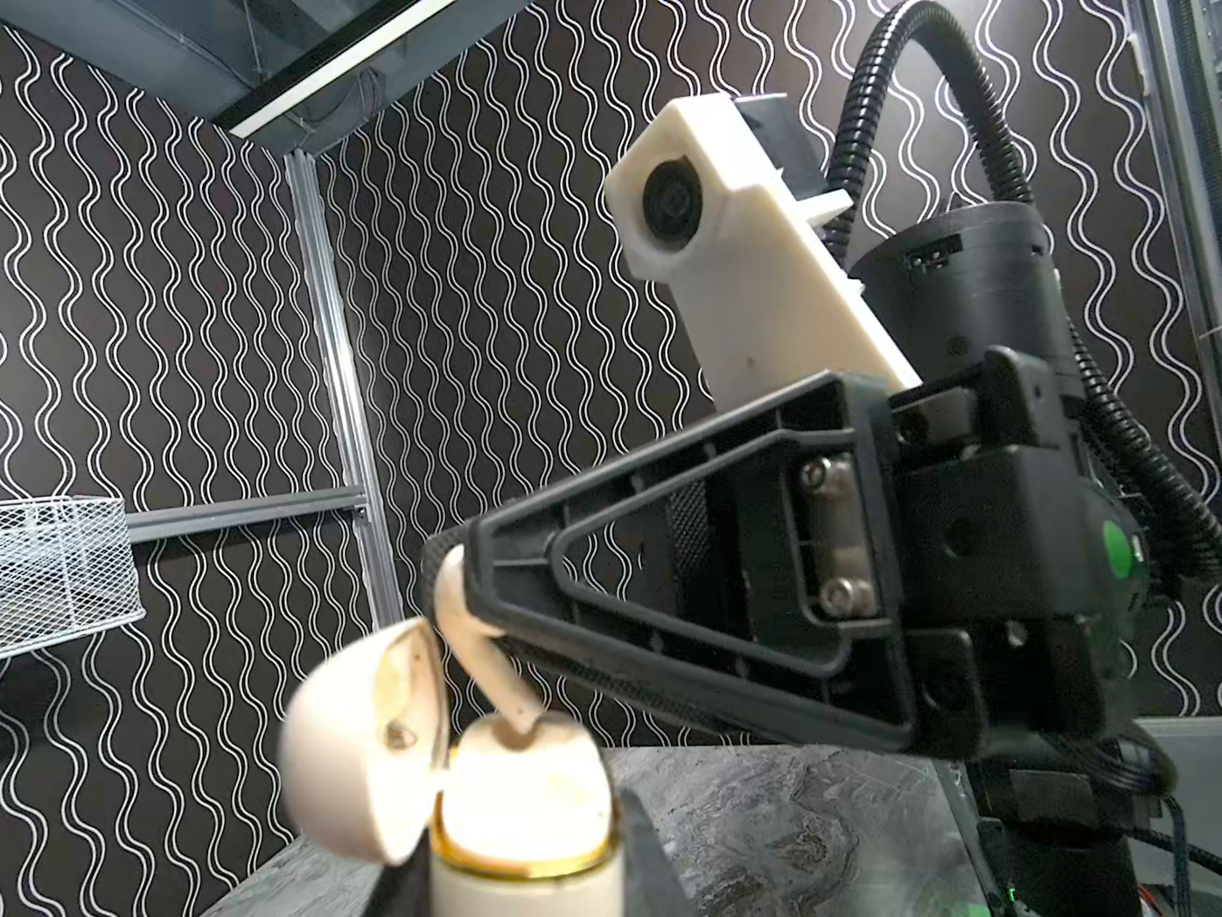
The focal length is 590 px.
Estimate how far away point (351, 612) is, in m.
0.968
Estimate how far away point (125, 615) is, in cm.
52.4
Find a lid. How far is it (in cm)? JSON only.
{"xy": [365, 734], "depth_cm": 6.2}
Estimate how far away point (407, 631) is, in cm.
8.1
